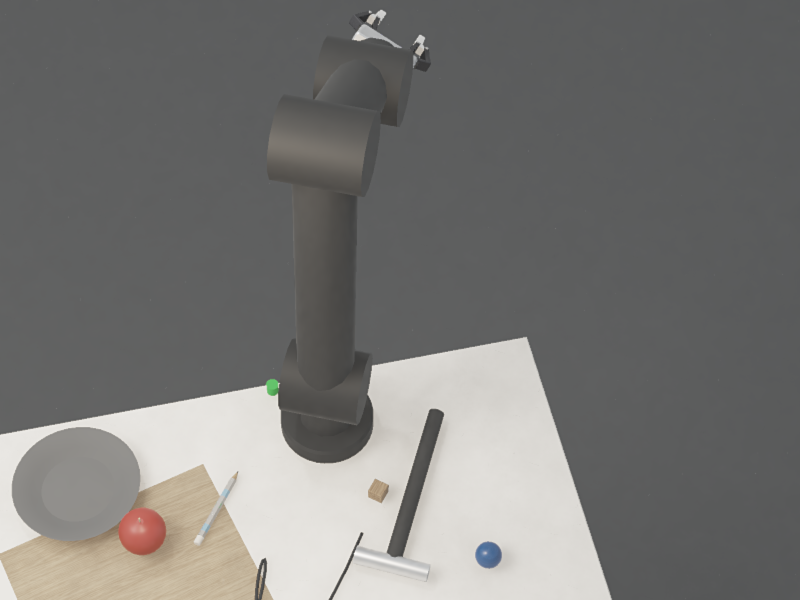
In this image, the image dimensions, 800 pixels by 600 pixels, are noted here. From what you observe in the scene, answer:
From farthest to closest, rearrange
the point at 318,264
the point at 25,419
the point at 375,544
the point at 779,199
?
the point at 779,199, the point at 25,419, the point at 375,544, the point at 318,264

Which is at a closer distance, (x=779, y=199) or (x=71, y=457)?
(x=71, y=457)

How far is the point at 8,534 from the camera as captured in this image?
7.873 feet

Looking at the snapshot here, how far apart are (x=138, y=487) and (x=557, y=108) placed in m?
1.98

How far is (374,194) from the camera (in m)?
3.90

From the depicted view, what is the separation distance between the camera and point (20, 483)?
2.43 metres

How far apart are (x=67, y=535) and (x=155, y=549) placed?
134 millimetres

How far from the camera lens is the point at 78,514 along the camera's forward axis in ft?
7.92

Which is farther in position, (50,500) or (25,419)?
(25,419)

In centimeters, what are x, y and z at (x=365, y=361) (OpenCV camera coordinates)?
(-5.0, 8.9, 236.9)

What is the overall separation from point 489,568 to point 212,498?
42.7cm

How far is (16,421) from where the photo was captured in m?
3.54

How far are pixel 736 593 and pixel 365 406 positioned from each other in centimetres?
121.3

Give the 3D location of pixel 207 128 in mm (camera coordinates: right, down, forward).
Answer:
(-474, -422, 4010)

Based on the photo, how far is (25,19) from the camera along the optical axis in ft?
13.79

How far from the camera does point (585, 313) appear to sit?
3.72 meters

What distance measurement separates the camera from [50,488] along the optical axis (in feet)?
8.00
